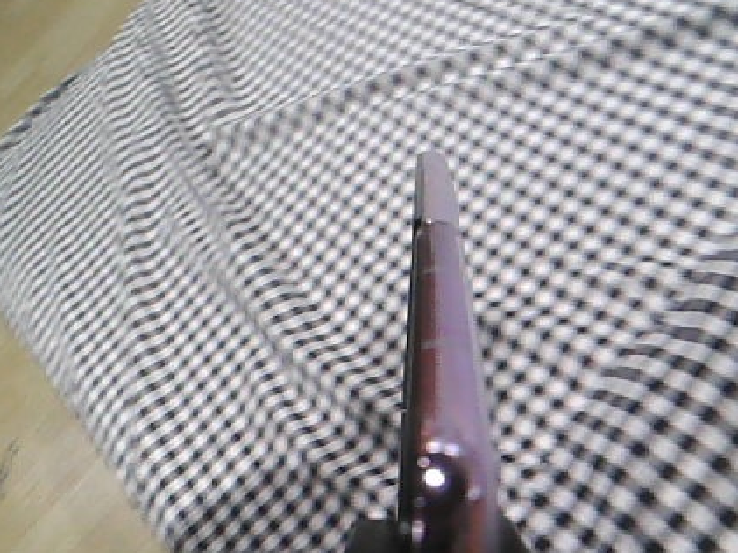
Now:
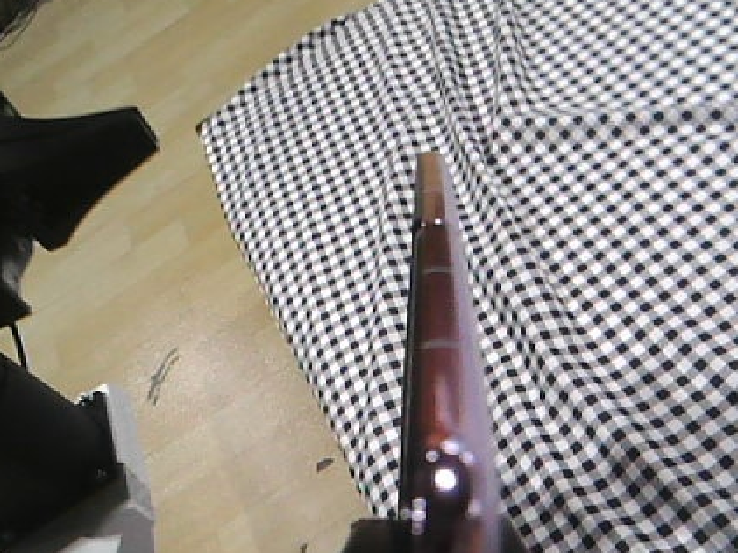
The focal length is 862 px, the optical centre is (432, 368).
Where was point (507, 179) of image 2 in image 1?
[231, 186]
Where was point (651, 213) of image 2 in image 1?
[357, 184]
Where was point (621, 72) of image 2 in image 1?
[313, 62]
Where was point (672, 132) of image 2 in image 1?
[363, 106]
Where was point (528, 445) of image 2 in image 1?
[278, 429]
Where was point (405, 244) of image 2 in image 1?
[148, 271]
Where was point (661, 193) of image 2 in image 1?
[364, 164]
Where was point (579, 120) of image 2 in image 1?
[282, 115]
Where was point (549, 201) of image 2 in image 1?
[271, 195]
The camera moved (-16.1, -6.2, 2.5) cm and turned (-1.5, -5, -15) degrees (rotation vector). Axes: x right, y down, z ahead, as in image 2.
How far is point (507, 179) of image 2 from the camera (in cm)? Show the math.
Match in image 1: (231, 186)
Lens distortion: small
With the camera's turn undone = (231, 186) rotated by (1.5, 5, 15) degrees = (363, 129)
Shift in x = 363 - 507 = -144 px
Pixels from centre = 363 - 432 = -69 px
Depth = (focal length * move right - pixels from centre * move ahead) / shift = (862 * (-16.1) - (-69) * 2.5) / (-144) = (-13878.2 - (-172.5)) / (-144) = -13705.7 / (-144) = 95.2 cm
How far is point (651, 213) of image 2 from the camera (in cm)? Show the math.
Match in image 1: (357, 184)
Lens distortion: small
With the camera's turn undone = (357, 184) rotated by (1.5, 5, 15) degrees = (485, 157)
Shift in x = 485 - 651 = -166 px
Pixels from centre = 485 - 432 = 53 px
Depth = (focal length * move right - pixels from centre * move ahead) / shift = (862 * (-16.1) - 53 * 2.5) / (-166) = (-13878.2 - 132.5) / (-166) = -14010.7 / (-166) = 84.4 cm
